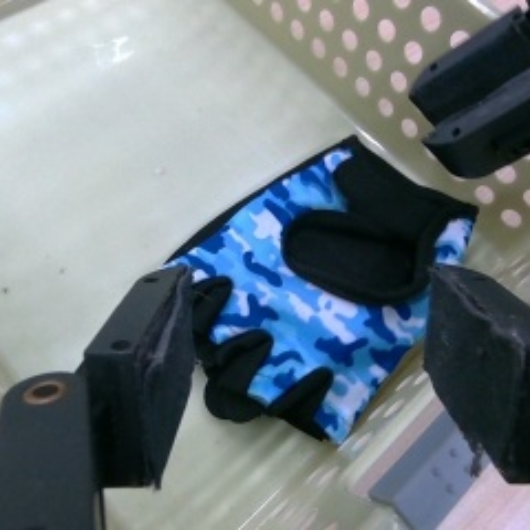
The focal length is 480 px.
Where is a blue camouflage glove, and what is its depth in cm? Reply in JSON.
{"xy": [310, 259], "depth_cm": 18.3}
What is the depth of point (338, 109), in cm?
24.5
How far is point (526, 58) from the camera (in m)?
0.147
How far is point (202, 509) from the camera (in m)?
0.168
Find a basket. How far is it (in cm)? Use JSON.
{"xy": [38, 133], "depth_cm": 22.0}
